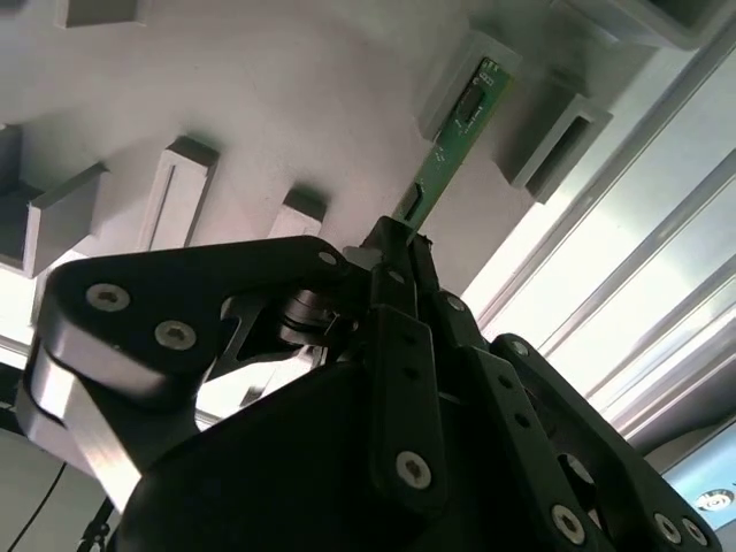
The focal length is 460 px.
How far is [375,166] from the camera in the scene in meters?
0.178

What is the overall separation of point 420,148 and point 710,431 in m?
0.211

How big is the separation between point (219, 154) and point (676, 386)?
0.851 feet

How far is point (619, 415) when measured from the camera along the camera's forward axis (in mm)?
259

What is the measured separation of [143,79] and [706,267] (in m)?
0.248

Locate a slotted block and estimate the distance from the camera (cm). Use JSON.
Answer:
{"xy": [461, 82], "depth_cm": 14.2}

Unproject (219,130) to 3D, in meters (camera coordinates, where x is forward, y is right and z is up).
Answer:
(0.173, -0.056, 0.054)

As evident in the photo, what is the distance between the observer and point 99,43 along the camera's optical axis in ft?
0.519

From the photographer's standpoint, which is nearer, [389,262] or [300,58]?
[389,262]

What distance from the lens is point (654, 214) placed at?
192 millimetres

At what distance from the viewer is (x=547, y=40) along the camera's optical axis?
153 millimetres

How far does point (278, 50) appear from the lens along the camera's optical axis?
0.157 m

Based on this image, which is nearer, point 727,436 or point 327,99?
point 327,99

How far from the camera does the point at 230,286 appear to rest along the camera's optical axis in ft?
0.295

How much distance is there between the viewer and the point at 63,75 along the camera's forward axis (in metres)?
0.165

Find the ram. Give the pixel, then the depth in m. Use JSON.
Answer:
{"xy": [450, 137], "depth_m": 0.155}

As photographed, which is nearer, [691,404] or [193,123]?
[193,123]

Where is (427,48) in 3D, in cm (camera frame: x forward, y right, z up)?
(15.5, 2.1, 7.6)

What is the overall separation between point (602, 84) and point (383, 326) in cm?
13.0
